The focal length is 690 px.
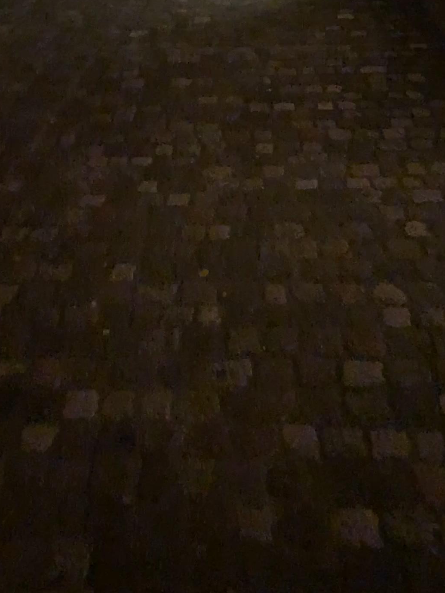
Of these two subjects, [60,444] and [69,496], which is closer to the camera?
[69,496]

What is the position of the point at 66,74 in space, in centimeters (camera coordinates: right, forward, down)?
(-76, 332, -109)

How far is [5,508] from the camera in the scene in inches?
56.0

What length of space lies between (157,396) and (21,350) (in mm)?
411

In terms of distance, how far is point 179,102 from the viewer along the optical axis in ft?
9.84

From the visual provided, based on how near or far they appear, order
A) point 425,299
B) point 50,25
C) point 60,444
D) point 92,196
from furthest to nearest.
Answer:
point 50,25, point 92,196, point 425,299, point 60,444

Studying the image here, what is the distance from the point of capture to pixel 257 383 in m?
1.66

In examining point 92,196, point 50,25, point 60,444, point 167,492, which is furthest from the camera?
point 50,25

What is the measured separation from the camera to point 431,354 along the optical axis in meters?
1.71

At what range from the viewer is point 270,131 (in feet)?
8.95

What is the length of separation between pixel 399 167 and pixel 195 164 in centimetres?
74

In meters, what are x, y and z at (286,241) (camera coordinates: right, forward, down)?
(0.20, 2.12, -0.17)

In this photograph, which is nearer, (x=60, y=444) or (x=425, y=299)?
(x=60, y=444)

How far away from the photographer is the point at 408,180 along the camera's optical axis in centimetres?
237

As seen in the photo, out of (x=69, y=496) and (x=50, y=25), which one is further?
(x=50, y=25)

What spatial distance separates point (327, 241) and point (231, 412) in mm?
736

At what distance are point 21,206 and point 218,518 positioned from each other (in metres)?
1.43

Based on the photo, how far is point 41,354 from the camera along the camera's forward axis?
1.78 m

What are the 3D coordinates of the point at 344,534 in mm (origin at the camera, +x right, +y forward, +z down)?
(233, 1341, 457)

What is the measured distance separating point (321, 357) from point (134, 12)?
313 cm

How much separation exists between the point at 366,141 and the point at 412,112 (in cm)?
34

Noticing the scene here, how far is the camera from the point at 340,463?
4.84 feet

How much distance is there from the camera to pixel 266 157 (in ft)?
8.39
